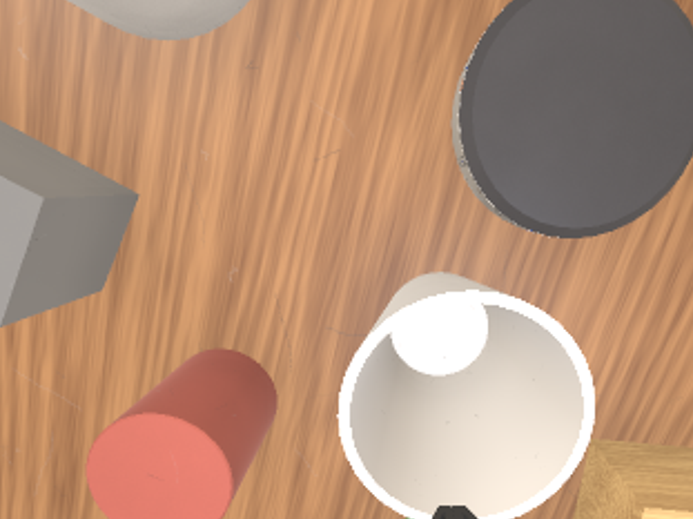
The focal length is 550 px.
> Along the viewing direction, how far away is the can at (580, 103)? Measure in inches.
Somewhere near 7.6 in.
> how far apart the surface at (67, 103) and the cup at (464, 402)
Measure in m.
Somewhere around 0.195 m.
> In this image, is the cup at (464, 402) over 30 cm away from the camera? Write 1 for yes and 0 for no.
0
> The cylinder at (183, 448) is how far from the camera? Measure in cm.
About 17.7 cm from the camera.
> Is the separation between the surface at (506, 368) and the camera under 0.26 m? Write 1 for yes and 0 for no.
1
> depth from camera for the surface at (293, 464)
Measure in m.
Approximately 0.255 m.
